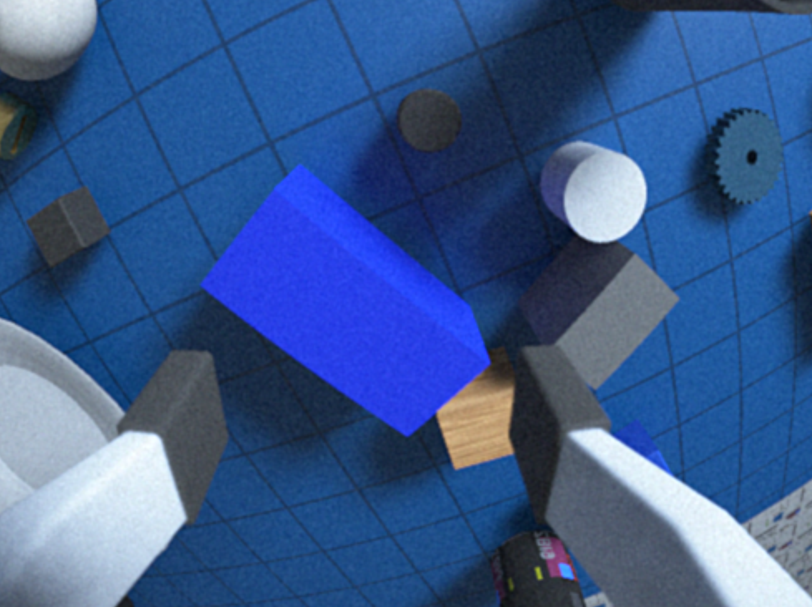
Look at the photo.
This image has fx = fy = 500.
### Compute the displacement from the fingertips to the block near (480, 413) in the end-effector frame. Round it.
right by 5 cm, then down by 7 cm, then forward by 9 cm

### tcp to the ball near (39, 19) along the approach axis, how far
Round it.
8 cm

### With respect to the gripper, is the cylinder near (429, 120) located on the left or on the right?
right

### The cube near (67, 226) — how much sideways and how much up or down to line up? Round it.
left by 14 cm, then up by 1 cm

### lateral delta fingertips to the cylinder near (593, 189)
Round it.
right by 9 cm

### Which direction and how far sideways to align the fingertips with the block near (596, 305)? Round it.
right by 9 cm

### Which side would I find the ball near (39, 19) on relative to my fingers, left or right?
left

